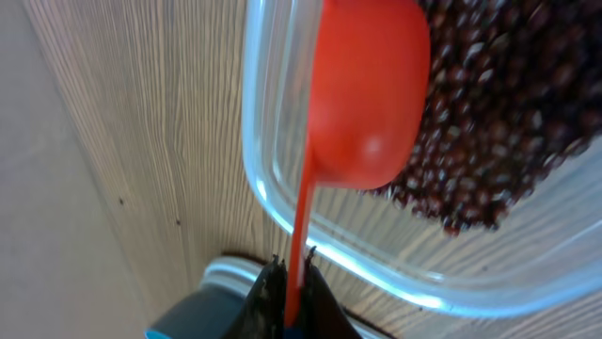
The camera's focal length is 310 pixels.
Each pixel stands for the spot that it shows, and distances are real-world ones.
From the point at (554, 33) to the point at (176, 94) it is 22.4cm.
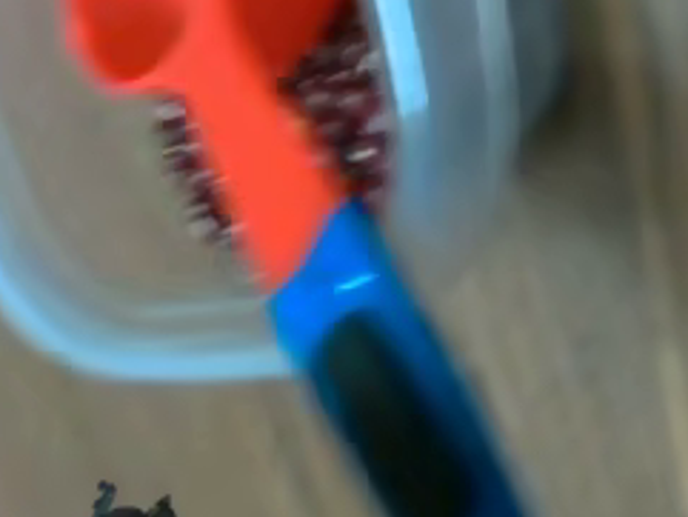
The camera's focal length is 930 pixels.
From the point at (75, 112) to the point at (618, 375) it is 16.8cm.
